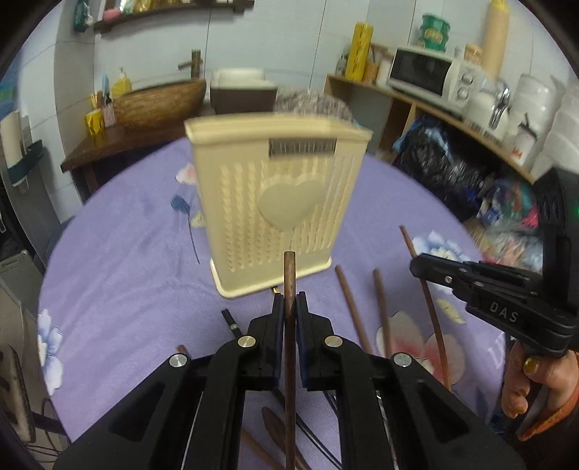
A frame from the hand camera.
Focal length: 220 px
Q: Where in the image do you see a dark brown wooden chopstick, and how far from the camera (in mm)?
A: (289, 325), 116 mm
